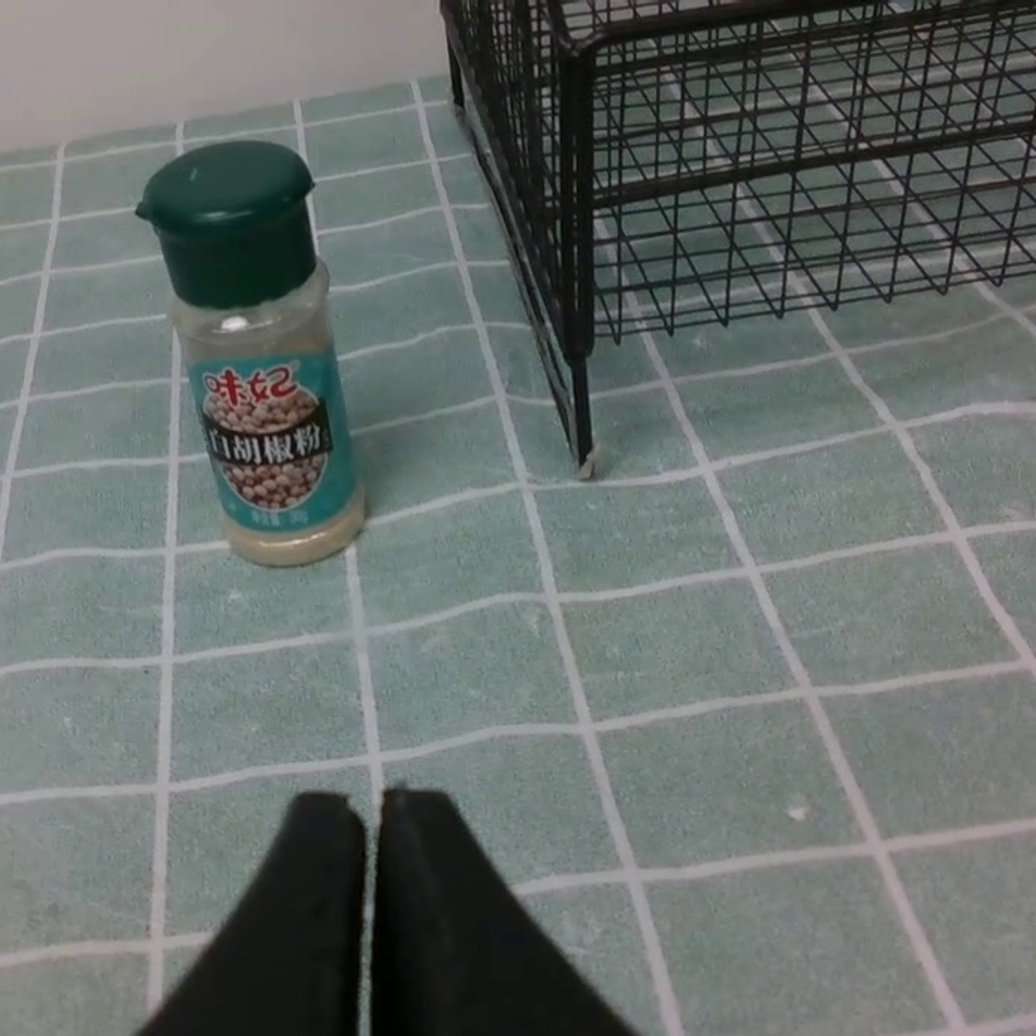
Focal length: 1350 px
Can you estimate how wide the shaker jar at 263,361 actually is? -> approximately 3.4 centimetres
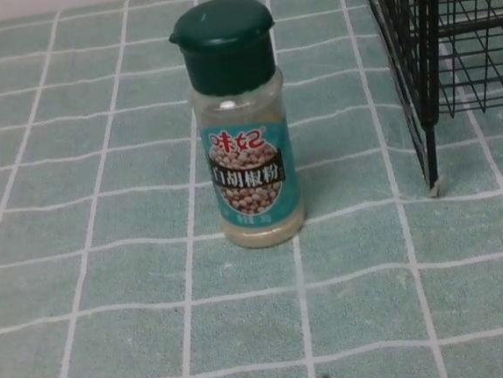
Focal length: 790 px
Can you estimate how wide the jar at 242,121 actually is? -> approximately 3.4 centimetres
